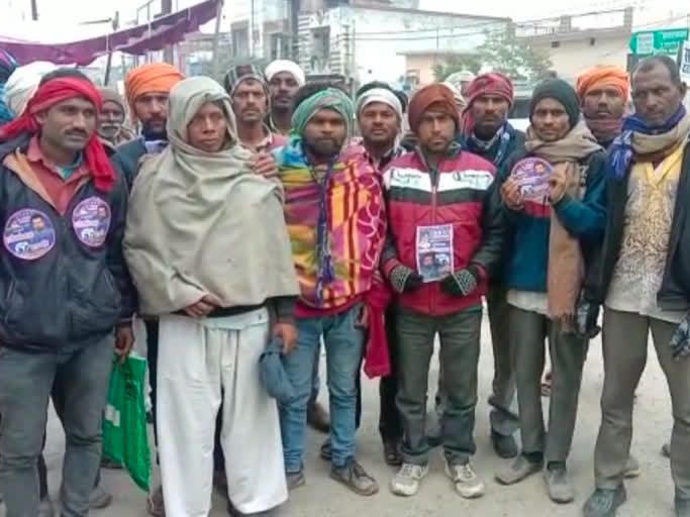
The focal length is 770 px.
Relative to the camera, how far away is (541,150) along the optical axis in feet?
11.2

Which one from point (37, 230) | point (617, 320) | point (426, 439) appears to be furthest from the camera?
point (426, 439)

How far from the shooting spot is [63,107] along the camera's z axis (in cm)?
278

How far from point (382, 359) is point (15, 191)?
1777mm

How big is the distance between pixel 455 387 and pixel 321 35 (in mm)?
35596

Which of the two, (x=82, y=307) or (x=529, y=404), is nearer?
(x=82, y=307)

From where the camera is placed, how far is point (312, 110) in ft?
11.0

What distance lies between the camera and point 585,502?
3.47m

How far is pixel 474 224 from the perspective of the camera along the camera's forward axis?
350 centimetres

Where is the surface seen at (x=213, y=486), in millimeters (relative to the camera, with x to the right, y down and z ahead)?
(-613, 1064, 3613)

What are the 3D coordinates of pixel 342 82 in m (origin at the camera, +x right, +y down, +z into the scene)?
(-0.01, -1.02, 4.48)

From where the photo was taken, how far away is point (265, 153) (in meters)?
3.38

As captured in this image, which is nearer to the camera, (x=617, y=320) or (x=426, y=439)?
(x=617, y=320)

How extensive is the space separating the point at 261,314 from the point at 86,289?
714mm

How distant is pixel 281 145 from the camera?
369cm

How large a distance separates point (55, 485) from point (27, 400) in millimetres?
1071

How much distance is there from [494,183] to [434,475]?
1.45 meters

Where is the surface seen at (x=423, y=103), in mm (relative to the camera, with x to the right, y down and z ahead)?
(352, -693, 3454)

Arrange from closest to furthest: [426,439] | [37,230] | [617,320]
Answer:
[37,230], [617,320], [426,439]

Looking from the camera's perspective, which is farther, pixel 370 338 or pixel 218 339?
pixel 370 338

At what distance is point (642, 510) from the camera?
11.3 feet

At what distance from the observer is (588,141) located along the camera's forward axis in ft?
11.2

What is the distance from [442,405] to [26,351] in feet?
7.12
